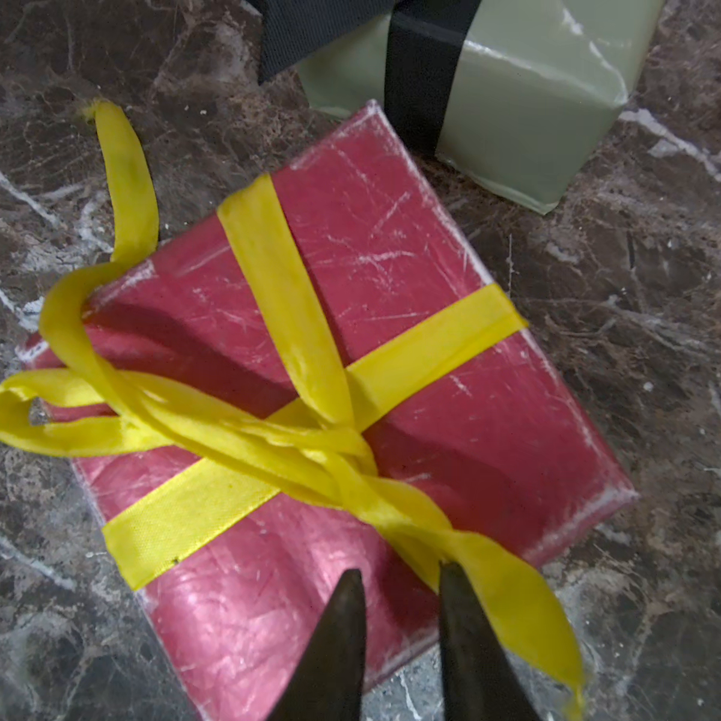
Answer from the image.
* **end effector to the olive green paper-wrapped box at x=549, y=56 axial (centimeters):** 8.8
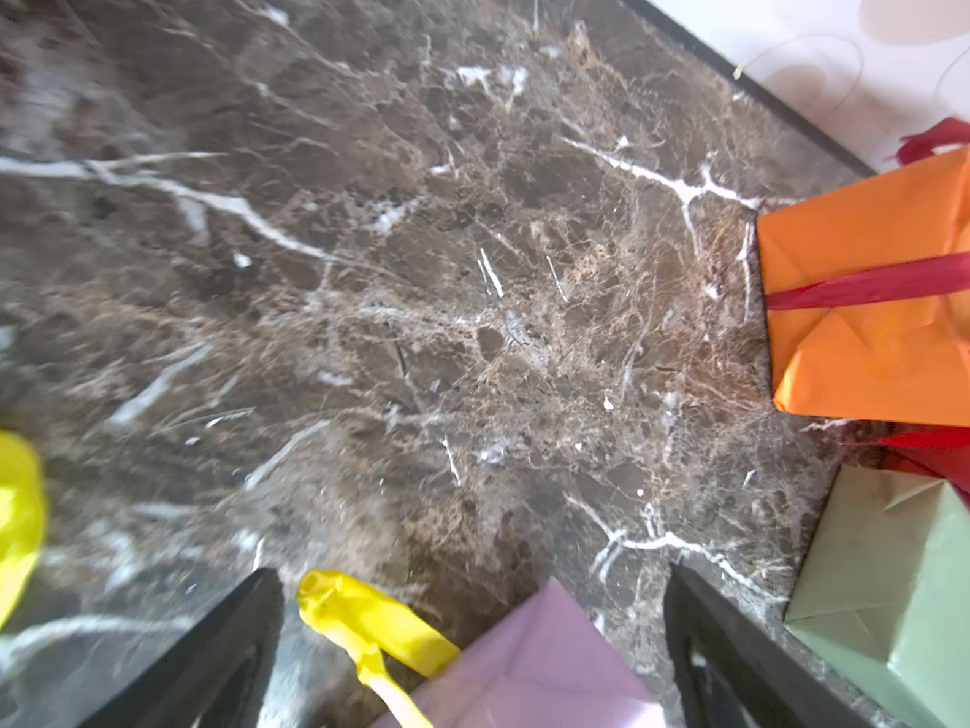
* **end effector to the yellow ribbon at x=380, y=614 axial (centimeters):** 5.2
